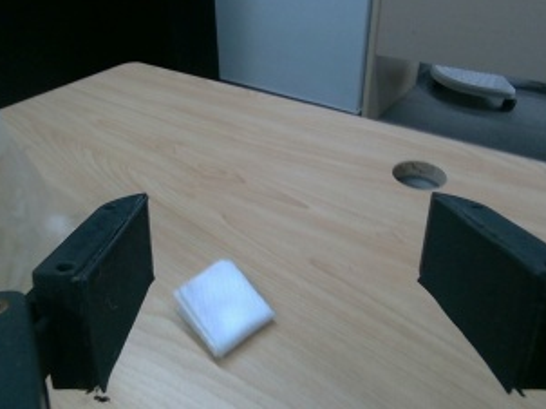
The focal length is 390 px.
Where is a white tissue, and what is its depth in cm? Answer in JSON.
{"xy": [226, 312], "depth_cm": 24.5}
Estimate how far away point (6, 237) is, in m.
0.207
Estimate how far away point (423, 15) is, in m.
1.322
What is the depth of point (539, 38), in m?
1.165
